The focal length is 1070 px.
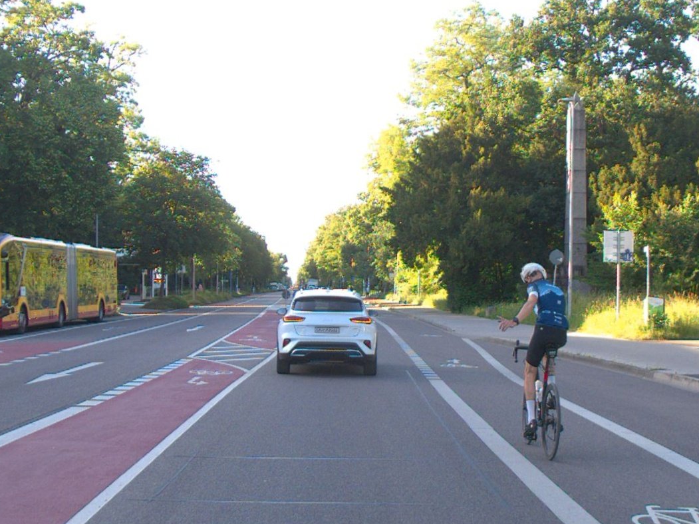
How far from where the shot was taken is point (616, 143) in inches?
2421

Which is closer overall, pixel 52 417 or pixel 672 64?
pixel 52 417

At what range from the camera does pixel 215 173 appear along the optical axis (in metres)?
79.0

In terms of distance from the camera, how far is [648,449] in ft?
34.9

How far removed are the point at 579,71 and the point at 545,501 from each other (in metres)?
56.9

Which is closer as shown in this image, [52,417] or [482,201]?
[52,417]

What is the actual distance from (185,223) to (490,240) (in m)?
27.4

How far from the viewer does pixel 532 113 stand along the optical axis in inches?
2599

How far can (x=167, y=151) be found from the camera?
7818 cm

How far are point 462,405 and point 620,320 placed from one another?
2183cm

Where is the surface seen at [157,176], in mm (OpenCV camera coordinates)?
(-13495, -5727, 75868)

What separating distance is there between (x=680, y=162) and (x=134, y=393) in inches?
1936

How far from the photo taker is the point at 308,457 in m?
9.86

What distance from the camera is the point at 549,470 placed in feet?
30.4

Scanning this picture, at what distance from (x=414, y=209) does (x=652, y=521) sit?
2188 inches

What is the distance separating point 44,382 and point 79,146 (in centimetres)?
4166

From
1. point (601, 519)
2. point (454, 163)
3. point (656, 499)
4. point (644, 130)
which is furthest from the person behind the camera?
point (454, 163)

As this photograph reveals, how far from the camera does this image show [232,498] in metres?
7.92

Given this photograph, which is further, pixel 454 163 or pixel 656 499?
pixel 454 163

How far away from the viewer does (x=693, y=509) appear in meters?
7.75

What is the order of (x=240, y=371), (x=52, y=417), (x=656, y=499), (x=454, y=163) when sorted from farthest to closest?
(x=454, y=163) > (x=240, y=371) > (x=52, y=417) > (x=656, y=499)

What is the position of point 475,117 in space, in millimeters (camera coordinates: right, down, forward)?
(7604, -8361, 65426)

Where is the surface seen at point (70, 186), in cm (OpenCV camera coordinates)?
(-1398, -361, 5388)
